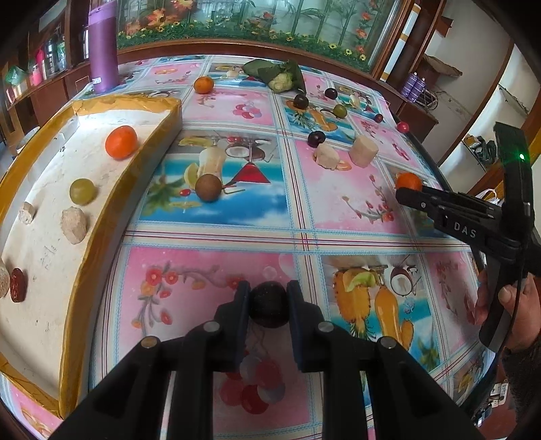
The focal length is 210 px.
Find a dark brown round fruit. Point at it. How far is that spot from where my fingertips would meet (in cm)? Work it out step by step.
Where the fingertips would meet: pixel (266, 287), depth ≈ 13.1 cm
Dark brown round fruit: pixel (207, 185), depth ≈ 14.9 cm
Ahead = object depth − fingertip depth = 14.9 − 13.1 = 1.8 cm
Right of the fingertips ≈ -4.5 cm
Down from the fingertips ≈ -7.1 cm
Total distance = √(ahead² + right² + down²) = √(1.8² + (-4.5)² + (-7.1)²) = 8.6 cm
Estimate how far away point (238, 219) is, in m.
0.16
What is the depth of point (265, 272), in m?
0.14
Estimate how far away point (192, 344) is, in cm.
6.2
